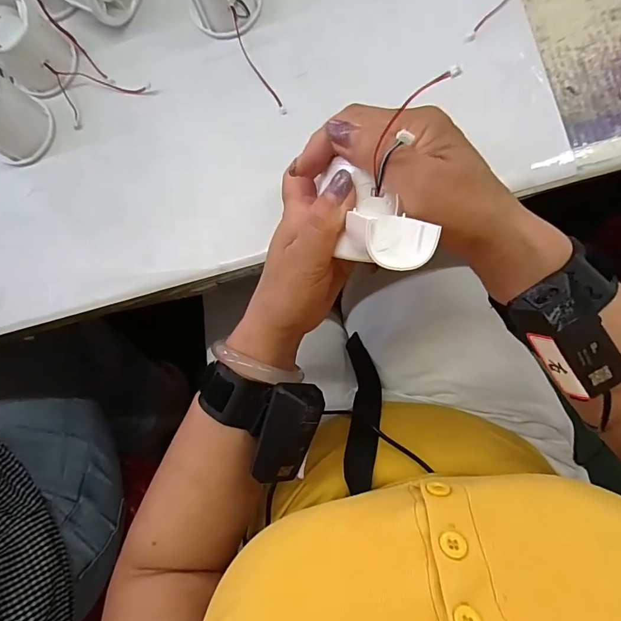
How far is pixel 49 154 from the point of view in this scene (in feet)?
1.140

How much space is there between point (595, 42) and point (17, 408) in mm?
686

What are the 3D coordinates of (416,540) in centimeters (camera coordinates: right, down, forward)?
(5.2, 11.4, 20.1)

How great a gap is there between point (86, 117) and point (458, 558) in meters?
0.405

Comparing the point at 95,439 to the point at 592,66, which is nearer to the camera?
the point at 592,66

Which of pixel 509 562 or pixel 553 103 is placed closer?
pixel 509 562

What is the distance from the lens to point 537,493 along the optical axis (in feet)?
0.685

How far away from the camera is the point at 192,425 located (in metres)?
0.298

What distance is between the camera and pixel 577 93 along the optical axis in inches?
12.13

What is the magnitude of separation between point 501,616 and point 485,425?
0.210 meters

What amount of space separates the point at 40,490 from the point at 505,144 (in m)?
0.596

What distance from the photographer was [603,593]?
0.545 ft

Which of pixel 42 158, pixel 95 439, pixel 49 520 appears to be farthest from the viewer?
pixel 95 439

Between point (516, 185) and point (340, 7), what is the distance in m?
0.203

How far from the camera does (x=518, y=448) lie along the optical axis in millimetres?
346

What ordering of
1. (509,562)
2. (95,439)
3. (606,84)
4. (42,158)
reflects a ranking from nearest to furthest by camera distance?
(509,562)
(606,84)
(42,158)
(95,439)

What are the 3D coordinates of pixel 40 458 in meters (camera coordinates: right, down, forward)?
(-0.325, 0.180, 0.499)

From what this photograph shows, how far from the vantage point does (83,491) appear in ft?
1.640

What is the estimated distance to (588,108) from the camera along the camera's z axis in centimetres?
30.6

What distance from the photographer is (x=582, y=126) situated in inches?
11.95

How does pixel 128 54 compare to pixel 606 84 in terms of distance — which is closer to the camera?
pixel 606 84

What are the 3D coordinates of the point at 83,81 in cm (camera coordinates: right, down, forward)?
(-18.6, -18.7, 34.7)

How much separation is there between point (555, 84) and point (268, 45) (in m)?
0.222
